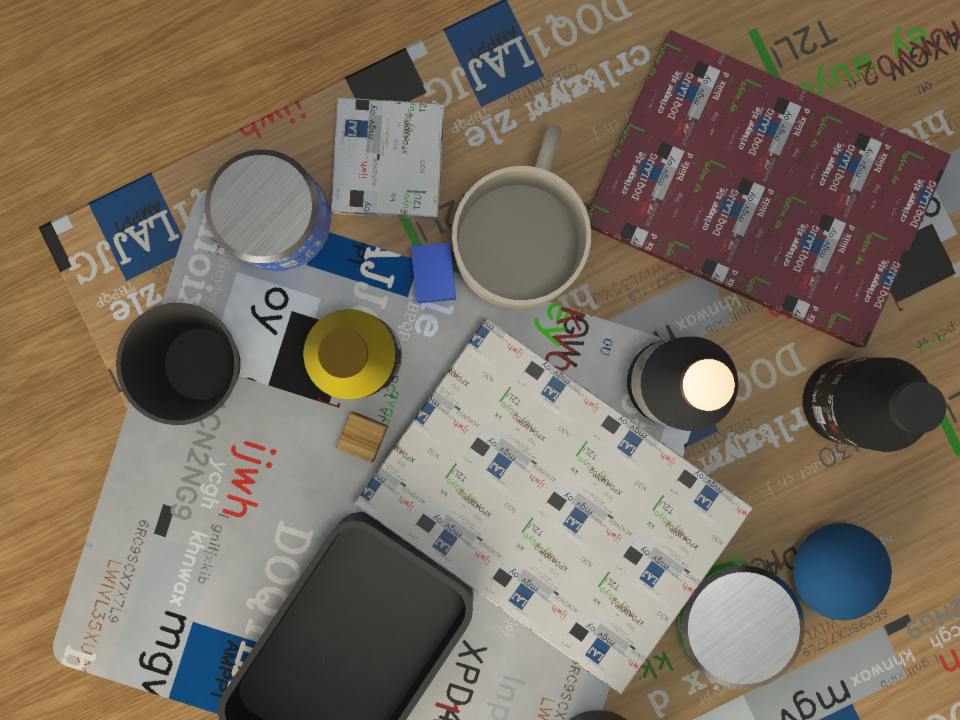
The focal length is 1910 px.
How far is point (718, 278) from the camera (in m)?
1.32
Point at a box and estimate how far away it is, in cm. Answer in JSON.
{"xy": [553, 505], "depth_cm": 128.7}
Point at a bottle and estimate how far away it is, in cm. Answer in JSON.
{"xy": [872, 403], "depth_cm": 116.9}
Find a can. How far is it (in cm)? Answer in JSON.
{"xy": [267, 210], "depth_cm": 123.4}
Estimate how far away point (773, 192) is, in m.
1.32
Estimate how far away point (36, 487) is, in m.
2.00
